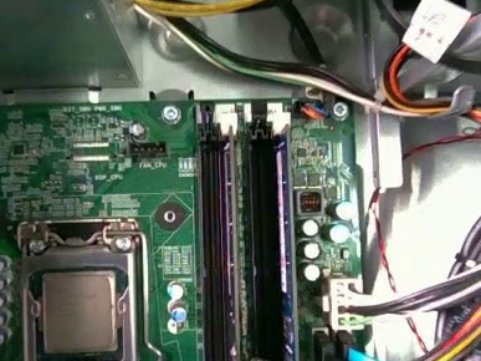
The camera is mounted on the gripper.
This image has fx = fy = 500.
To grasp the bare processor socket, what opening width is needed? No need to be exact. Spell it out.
One inch
